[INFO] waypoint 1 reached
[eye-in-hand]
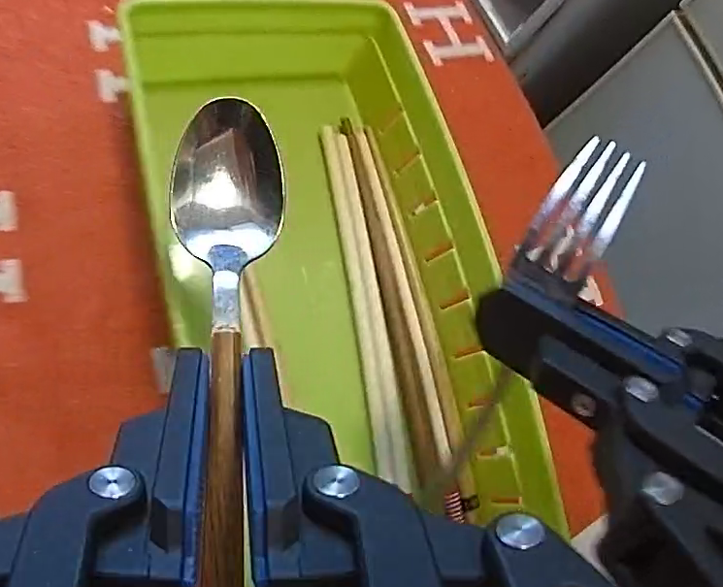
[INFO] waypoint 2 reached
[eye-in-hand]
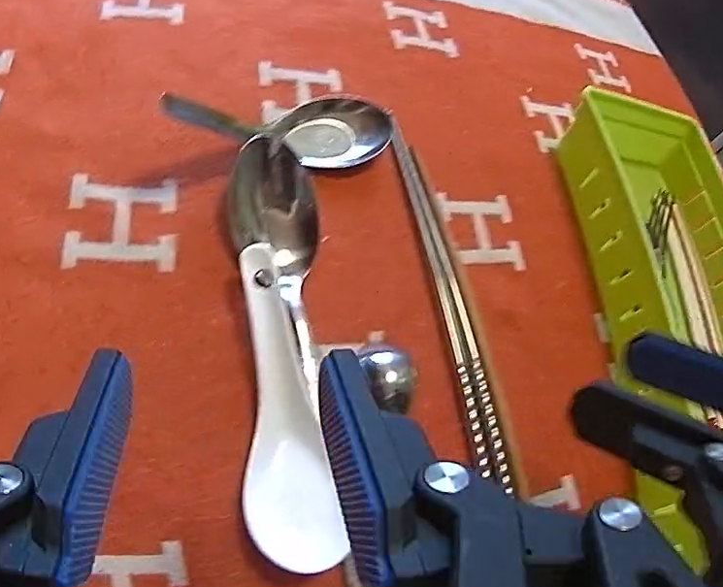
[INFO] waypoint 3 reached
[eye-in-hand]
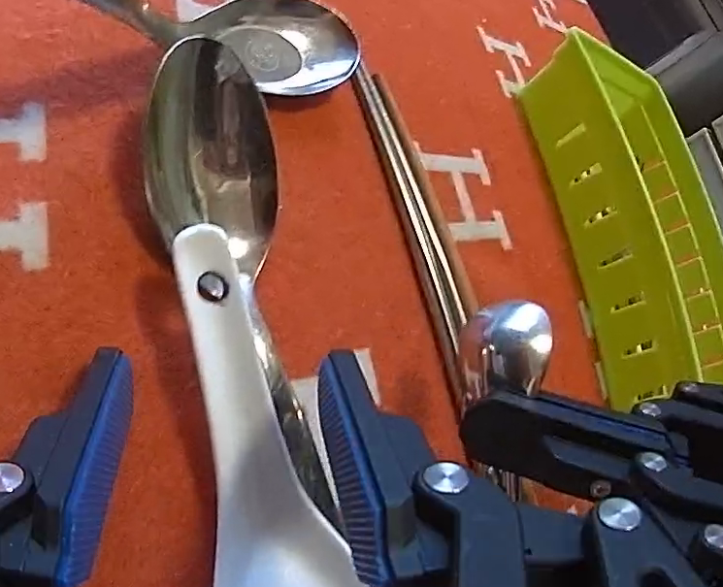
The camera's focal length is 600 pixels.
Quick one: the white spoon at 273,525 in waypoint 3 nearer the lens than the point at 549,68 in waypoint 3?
Yes
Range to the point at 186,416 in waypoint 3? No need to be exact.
5 inches
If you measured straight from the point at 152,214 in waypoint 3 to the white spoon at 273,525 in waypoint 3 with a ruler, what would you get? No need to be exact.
3 inches
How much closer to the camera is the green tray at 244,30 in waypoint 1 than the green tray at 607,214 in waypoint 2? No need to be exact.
3 inches
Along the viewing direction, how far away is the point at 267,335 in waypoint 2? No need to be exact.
9 inches
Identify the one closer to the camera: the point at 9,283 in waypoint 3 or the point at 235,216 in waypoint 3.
The point at 9,283 in waypoint 3
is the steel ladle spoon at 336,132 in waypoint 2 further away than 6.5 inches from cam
Yes
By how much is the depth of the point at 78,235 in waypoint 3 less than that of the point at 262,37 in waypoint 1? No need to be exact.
4 inches
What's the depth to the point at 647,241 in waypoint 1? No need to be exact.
24 inches
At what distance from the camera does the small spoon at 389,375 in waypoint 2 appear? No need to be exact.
10 inches
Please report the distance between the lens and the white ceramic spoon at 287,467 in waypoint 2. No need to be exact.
8 inches
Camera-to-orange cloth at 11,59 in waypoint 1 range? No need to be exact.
8 inches
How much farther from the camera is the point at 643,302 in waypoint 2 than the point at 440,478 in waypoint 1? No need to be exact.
2 inches
